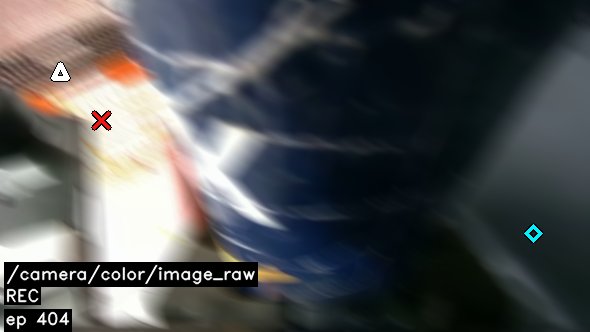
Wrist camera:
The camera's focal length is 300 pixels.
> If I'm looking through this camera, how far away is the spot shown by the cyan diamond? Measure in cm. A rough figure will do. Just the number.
17
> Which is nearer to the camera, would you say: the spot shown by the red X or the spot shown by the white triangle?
spot shown by the white triangle
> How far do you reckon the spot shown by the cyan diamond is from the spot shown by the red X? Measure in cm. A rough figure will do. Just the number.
72
